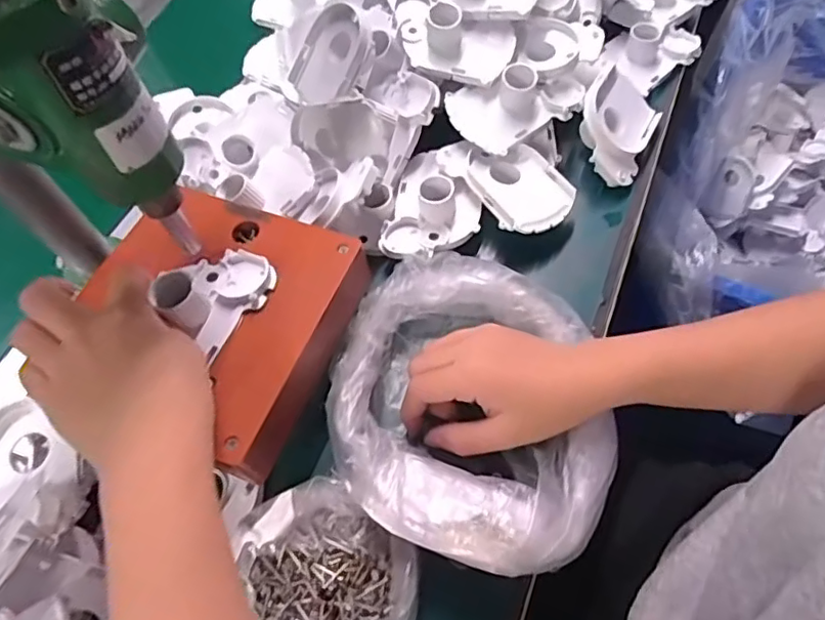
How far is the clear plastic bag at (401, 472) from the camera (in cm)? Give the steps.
Edge pixels: (472, 256), (472, 568)
True size: about 19.2 cm
Size in pixels = 568 - 256 = 312 px
Focal length: about 600 px
Depth = focal length * true size / size in pixels = 600 * 19.2 / 312 = 36.9 cm
